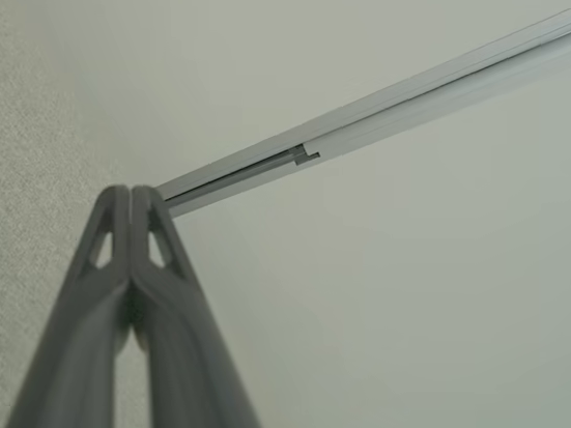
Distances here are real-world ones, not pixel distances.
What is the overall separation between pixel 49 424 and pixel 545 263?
964 mm

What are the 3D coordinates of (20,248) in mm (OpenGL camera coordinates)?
(-133, -19, -237)

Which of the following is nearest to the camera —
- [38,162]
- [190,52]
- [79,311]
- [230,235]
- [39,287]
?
[79,311]

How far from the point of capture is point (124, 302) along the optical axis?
3.01 inches

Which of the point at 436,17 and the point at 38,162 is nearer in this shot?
the point at 38,162

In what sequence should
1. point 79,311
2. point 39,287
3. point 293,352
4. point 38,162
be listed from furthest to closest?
1. point 293,352
2. point 38,162
3. point 39,287
4. point 79,311

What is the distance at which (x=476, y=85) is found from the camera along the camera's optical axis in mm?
756

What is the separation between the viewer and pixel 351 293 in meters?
0.934

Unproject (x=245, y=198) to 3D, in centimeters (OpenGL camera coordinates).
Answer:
(-6.3, 2.5, -81.5)

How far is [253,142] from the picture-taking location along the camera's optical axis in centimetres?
76.3

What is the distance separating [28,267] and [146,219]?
182 millimetres

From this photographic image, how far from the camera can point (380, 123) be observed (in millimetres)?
773

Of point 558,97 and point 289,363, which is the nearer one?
point 558,97

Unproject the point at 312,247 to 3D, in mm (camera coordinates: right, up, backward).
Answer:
(40, -52, -875)

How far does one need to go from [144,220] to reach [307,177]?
0.717 metres

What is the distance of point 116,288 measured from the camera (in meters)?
0.075

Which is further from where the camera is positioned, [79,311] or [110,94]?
[110,94]

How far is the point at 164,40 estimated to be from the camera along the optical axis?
2.163 ft

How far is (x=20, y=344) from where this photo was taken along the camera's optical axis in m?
0.215

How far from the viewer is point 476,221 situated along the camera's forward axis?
872 mm

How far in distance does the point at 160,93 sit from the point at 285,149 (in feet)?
0.672

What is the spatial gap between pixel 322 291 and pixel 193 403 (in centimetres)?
87.3

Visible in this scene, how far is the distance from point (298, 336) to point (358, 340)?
4.03 inches
